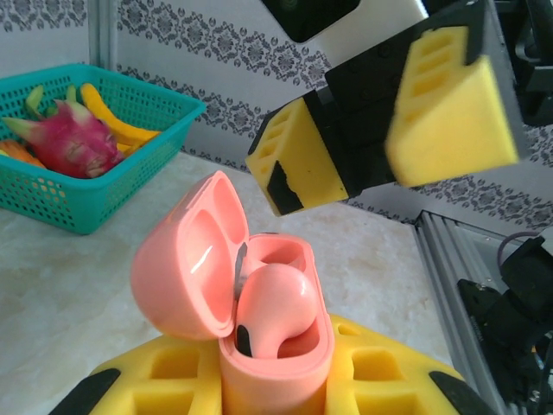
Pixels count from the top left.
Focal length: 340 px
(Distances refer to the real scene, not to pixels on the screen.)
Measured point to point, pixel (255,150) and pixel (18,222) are 40 cm apart.
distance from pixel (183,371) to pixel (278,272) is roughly 3 cm
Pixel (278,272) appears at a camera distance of 6 cm.
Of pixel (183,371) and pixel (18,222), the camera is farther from pixel (18,222).
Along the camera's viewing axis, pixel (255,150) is 16 cm out.
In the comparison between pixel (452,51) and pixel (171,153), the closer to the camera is pixel (452,51).
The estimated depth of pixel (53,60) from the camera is 57 cm.
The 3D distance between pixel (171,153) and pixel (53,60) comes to 25 cm.
